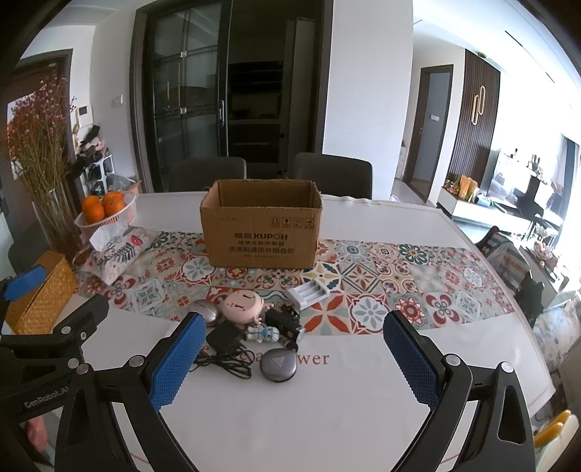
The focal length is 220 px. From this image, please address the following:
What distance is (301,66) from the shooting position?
1.256 meters

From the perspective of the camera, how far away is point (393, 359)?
317 mm

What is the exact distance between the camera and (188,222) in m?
0.628

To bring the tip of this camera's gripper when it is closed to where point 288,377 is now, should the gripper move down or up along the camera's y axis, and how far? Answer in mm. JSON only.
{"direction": "down", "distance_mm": 143}

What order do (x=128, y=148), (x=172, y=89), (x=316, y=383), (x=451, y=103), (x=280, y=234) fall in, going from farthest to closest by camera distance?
(x=451, y=103), (x=128, y=148), (x=172, y=89), (x=280, y=234), (x=316, y=383)

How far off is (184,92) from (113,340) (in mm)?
1774

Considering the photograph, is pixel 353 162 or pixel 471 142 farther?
pixel 471 142

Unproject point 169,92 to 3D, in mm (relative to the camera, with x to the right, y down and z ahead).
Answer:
(-989, -1251, 1243)

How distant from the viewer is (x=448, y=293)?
0.439 meters

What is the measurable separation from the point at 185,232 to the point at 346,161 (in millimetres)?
734

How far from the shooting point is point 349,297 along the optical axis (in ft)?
1.411

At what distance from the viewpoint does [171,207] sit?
70.6 cm

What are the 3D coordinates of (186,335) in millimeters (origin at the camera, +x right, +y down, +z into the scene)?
(-49, 39, 88)

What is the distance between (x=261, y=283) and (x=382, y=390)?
0.306 m

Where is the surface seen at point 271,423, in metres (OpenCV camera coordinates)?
(-0.030, 0.236, 0.236)

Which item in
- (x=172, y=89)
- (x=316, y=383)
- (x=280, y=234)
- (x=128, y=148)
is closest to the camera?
(x=316, y=383)

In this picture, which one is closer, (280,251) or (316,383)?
(316,383)

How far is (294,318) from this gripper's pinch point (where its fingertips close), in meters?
0.245

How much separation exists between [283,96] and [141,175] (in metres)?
1.372

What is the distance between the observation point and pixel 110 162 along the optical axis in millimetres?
1389

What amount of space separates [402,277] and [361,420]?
34.0cm

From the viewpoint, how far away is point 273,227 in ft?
1.347

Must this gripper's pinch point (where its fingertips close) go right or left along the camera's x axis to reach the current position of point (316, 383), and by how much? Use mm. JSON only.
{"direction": "right", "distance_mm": 32}

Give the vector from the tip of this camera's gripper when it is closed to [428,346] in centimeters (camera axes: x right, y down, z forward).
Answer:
(5.4, 0.3, -5.5)

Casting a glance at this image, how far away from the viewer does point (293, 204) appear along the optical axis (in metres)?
0.534

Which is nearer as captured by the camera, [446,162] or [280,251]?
[280,251]

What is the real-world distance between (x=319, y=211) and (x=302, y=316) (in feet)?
0.626
